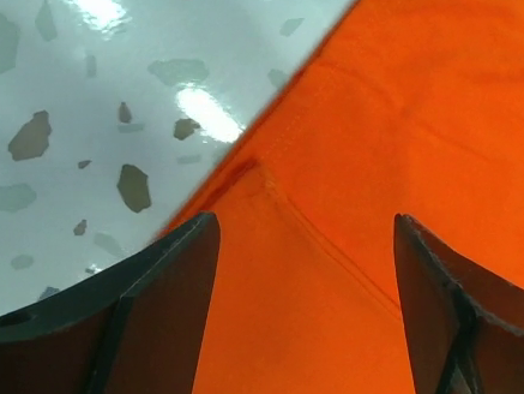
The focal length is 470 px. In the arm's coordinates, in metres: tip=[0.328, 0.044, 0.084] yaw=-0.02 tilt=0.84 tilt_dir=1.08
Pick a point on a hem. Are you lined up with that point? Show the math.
Hem: pixel (329, 250)
Where the gripper would land if lowered vertically: (236, 181)
Gap right in the image ≈ 0.049 m
Gap up in the image ≈ -0.040 m
Image right, in the arm's axes = (cos(yaw), sin(yaw)) = (cos(-0.02), sin(-0.02)) = (1.000, -0.020)
Image up, in the arm's axes = (-sin(yaw), cos(yaw)) = (0.020, 1.000)
Move = gap right × image right + gap up × image up = 0.049 × (1.000, -0.020) + (-0.040) × (0.020, 1.000) = (0.048, -0.041) m
Goal = tip + move = (0.328, 0.044) + (0.048, -0.041) = (0.376, 0.003) m
Length of the move = √(0.048² + (-0.041)²) = 0.063 m
Lined up (within 0.02 m)? 0.063 ≥ 0.02, so no
